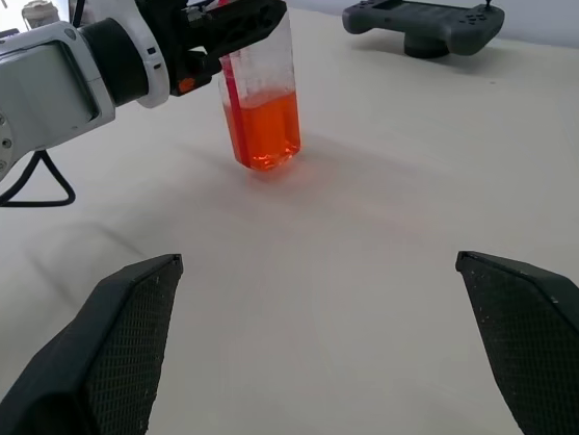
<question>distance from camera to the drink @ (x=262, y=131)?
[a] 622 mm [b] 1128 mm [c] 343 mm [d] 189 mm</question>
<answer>c</answer>
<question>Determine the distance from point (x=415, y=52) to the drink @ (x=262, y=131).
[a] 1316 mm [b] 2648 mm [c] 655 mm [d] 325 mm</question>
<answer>d</answer>
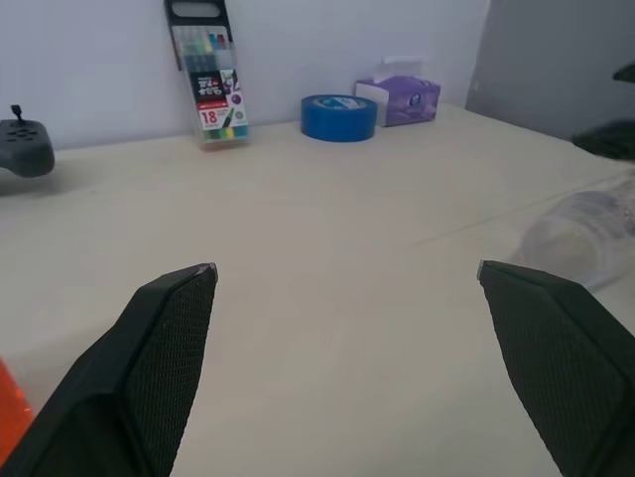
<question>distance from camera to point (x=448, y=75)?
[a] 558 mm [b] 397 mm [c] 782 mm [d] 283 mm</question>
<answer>c</answer>
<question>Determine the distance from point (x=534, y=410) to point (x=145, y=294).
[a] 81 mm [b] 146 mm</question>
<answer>a</answer>
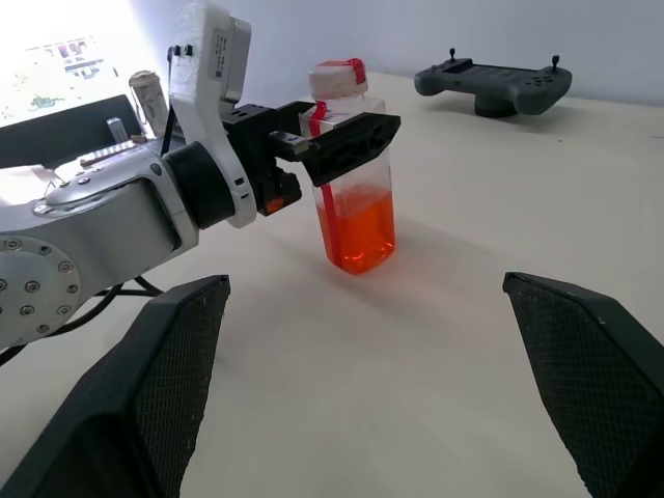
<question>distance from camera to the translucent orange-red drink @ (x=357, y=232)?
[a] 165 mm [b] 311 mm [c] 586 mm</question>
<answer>b</answer>
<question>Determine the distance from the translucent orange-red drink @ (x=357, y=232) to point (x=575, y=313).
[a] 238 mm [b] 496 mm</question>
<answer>a</answer>
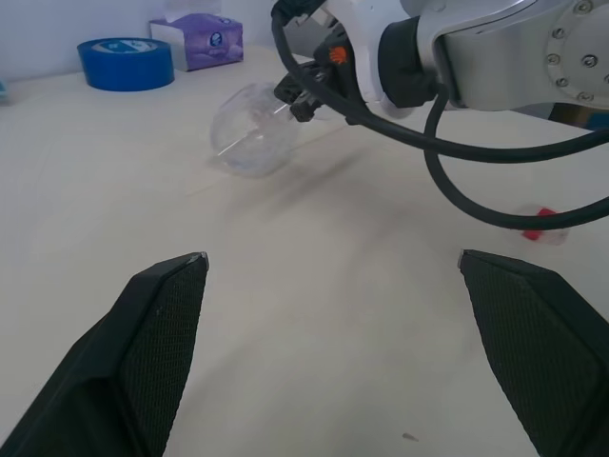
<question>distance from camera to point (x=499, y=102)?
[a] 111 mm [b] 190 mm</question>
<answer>b</answer>
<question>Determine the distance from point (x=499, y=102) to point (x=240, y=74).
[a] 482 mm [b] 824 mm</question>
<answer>a</answer>
